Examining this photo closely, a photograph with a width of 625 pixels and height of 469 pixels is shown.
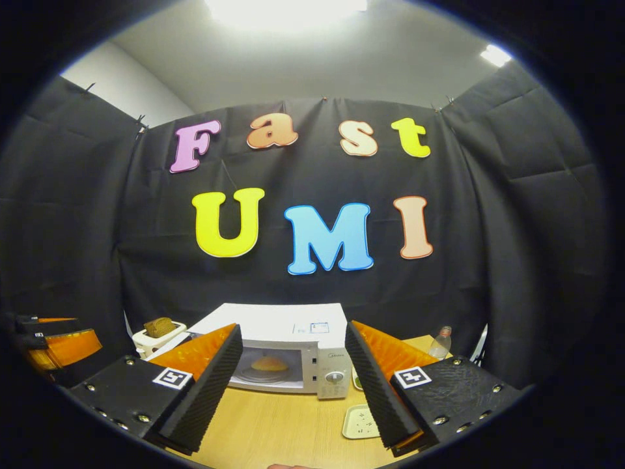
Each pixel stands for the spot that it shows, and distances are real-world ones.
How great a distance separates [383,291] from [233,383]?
0.69 meters

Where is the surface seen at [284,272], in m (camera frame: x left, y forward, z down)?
(0.110, 0.800, 0.170)

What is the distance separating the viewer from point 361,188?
858 mm

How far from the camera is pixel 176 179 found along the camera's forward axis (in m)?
0.78

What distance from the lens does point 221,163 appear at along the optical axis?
0.81 m

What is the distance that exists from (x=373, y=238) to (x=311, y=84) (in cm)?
180.2

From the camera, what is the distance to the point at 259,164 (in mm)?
821

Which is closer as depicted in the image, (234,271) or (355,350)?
(355,350)

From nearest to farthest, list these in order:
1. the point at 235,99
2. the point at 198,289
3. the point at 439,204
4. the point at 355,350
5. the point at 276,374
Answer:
the point at 355,350, the point at 276,374, the point at 198,289, the point at 439,204, the point at 235,99

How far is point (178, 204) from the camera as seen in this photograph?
76.9 centimetres

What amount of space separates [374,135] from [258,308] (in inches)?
38.93

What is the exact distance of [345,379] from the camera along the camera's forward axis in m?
0.37

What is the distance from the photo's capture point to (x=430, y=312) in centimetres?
80.8

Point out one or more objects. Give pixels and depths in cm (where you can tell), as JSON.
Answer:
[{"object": "food", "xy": [268, 363], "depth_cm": 50.0}, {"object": "microwave", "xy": [293, 326], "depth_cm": 48.9}, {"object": "white power strip", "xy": [361, 420]}]

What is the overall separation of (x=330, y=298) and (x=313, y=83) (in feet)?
6.74

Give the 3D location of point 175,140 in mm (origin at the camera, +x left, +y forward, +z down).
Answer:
(693, 800, -565)

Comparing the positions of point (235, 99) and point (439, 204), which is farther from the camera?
point (235, 99)

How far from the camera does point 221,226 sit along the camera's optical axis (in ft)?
2.59
